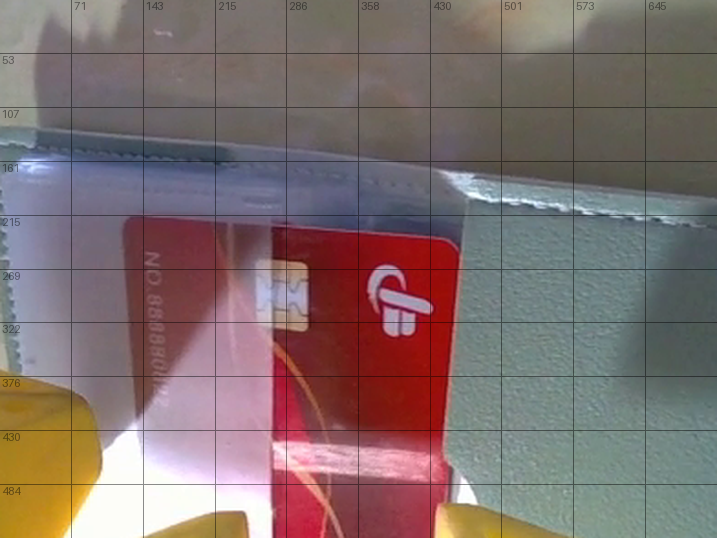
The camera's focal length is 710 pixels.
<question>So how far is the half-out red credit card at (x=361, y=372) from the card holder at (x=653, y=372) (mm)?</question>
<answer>Roughly 41 millimetres</answer>
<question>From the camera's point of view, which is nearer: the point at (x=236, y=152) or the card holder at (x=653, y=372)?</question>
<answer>The card holder at (x=653, y=372)</answer>
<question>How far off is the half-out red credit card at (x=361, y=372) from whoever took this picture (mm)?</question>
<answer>Roughly 108 millimetres</answer>
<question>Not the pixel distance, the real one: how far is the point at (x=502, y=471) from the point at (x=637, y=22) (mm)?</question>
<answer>Roughly 63 millimetres</answer>
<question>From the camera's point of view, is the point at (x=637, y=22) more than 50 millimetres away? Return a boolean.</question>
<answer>True</answer>
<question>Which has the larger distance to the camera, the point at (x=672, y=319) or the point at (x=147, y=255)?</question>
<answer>The point at (x=147, y=255)</answer>
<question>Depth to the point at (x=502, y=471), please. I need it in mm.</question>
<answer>Roughly 103 millimetres</answer>
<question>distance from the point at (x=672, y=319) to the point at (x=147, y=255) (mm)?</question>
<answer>Roughly 80 millimetres</answer>
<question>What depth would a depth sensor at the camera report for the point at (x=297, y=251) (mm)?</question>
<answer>Roughly 106 millimetres</answer>
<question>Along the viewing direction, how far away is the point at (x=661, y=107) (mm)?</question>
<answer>Roughly 90 millimetres</answer>
